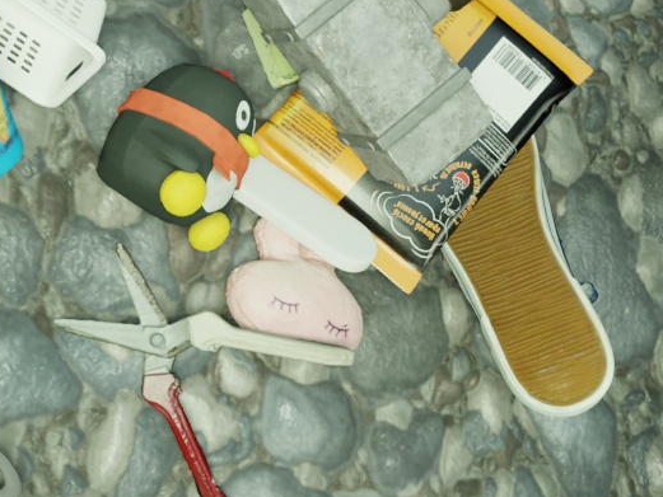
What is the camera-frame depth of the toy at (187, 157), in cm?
77.5
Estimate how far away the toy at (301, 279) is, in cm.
82.0
